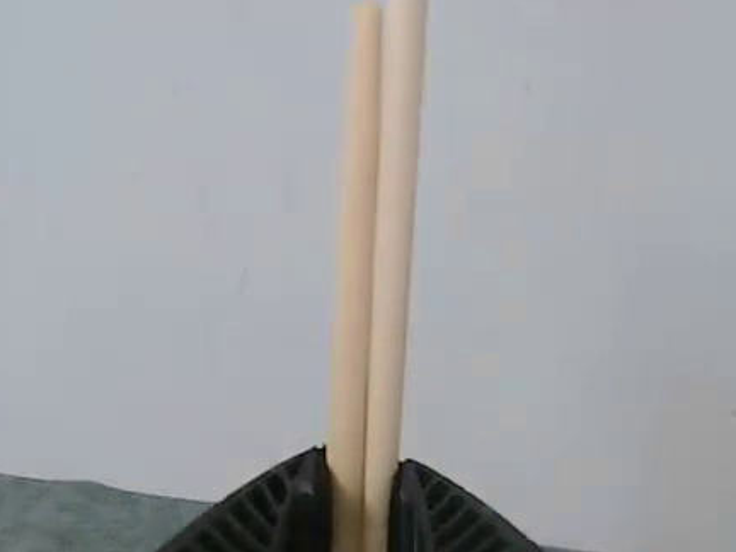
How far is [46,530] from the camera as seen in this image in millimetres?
505

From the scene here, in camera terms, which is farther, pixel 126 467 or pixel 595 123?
pixel 126 467

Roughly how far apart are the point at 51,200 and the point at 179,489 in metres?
0.217

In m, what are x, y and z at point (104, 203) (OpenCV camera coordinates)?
(-0.133, -0.036, 0.401)

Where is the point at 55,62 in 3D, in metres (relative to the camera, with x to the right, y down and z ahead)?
(-0.141, -0.096, 0.363)

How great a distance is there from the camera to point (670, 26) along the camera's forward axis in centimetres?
30.7

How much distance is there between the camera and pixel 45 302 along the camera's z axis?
44.5 centimetres

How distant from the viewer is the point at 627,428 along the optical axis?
420 mm

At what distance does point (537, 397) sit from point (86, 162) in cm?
26.4

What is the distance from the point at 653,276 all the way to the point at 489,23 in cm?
14.4

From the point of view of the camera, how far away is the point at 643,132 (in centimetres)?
33.0

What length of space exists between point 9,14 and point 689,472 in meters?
0.417

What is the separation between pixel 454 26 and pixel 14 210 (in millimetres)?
247

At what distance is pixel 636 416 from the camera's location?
0.414 m

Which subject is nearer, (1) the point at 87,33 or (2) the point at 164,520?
(1) the point at 87,33

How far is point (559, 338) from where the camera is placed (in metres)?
0.395

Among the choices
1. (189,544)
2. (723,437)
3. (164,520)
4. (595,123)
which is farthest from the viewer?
(164,520)

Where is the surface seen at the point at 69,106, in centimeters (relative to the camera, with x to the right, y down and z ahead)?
(-13.9, -7.9, 37.4)

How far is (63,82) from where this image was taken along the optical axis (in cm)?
36.8

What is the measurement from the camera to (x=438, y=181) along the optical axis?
0.359m

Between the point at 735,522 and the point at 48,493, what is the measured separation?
0.445 metres

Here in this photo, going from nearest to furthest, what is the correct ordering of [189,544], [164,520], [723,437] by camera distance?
1. [189,544]
2. [723,437]
3. [164,520]

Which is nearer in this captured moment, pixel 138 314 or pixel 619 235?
pixel 619 235
